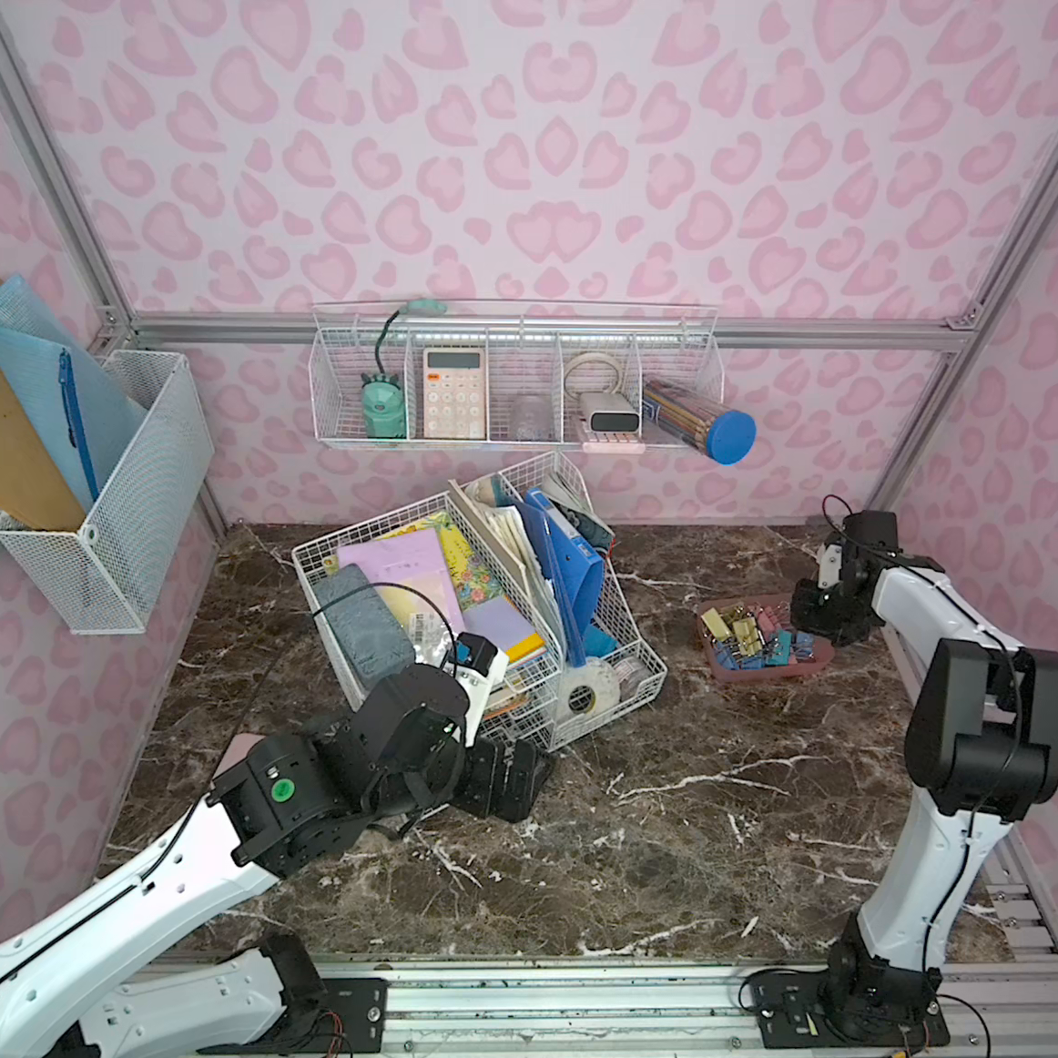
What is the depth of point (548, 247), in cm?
90.8
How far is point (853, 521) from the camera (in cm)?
84.8
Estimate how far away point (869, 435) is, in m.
1.13
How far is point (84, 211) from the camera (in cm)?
84.7
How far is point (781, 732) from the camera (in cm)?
96.6
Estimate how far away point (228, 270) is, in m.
0.92
